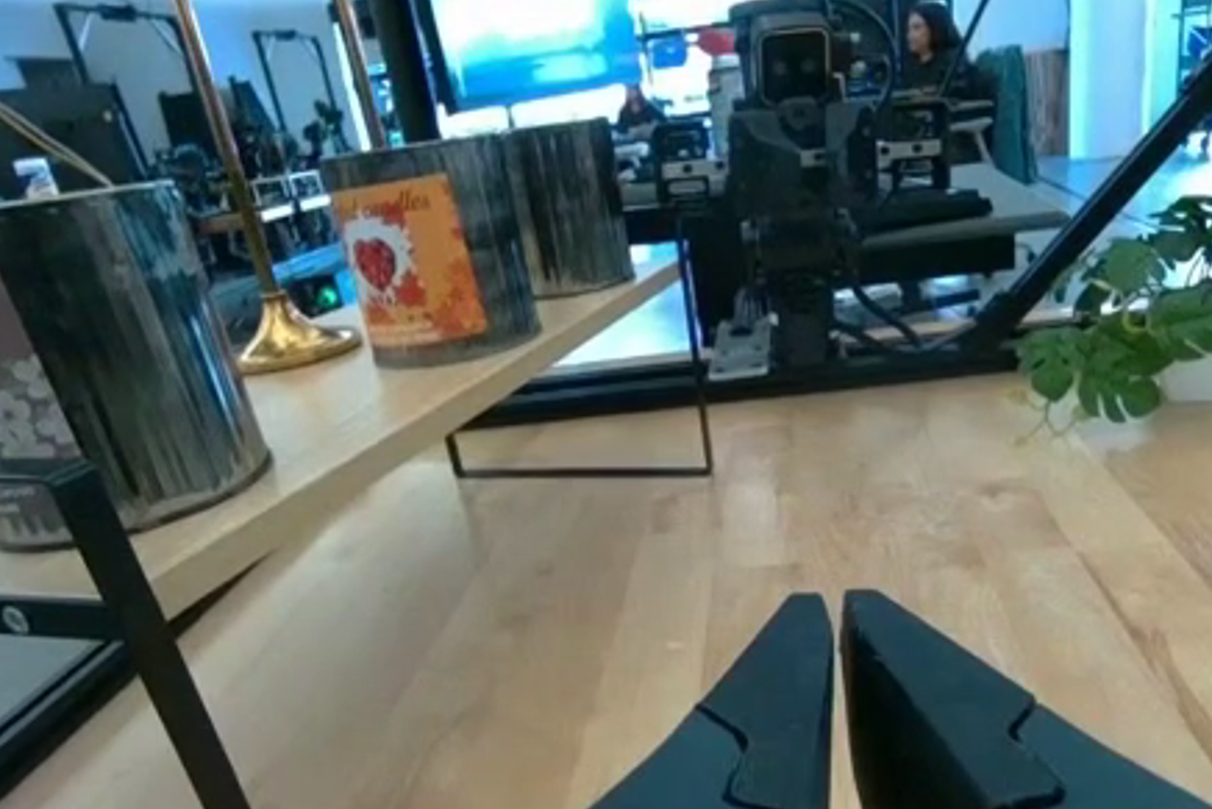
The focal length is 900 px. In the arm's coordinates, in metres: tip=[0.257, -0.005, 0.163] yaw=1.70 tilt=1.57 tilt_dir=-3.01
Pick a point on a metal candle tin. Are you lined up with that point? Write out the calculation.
Metal candle tin: at (40, 293)
Spot straight below the gripper: below the picture
Offset right in the picture ~ -0.187 m
Offset up in the picture ~ 0.133 m
Picture right, in the arm's axes = (cos(yaw), sin(yaw)) = (cos(1.70), sin(1.70)) = (-0.129, 0.992)
Picture up, in the arm's axes = (-sin(yaw), cos(yaw)) = (-0.992, -0.129)
Move = offset right * picture right + offset up * picture up = -0.187 * (-0.129, 0.992) + 0.133 * (-0.992, -0.129) = (-0.108, -0.203) m
Target = tip + move = (0.257, -0.005) + (-0.108, -0.203) = (0.149, -0.208) m
Length of the move = sqrt((-0.108)**2 + (-0.203)**2) = 0.230 m
Lined up (within 0.02 m)? 0.230 >= 0.02, so no
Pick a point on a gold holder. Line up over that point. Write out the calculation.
Gold holder: at (293, 343)
Spot straight below the gripper: below the picture
Offset right in the picture ~ -0.229 m
Offset up in the picture ~ 0.327 m
Picture right, in the arm's axes = (cos(yaw), sin(yaw)) = (cos(1.70), sin(1.70)) = (-0.129, 0.992)
Picture up, in the arm's axes = (-sin(yaw), cos(yaw)) = (-0.992, -0.129)
Move = offset right * picture right + offset up * picture up = -0.229 * (-0.129, 0.992) + 0.327 * (-0.992, -0.129) = (-0.295, -0.269) m
Target = tip + move = (0.257, -0.005) + (-0.295, -0.269) = (-0.038, -0.274) m
Length of the move = sqrt((-0.295)**2 + (-0.269)**2) = 0.399 m
Lined up before the move (within 0.02 m)? 0.399 >= 0.02, so no
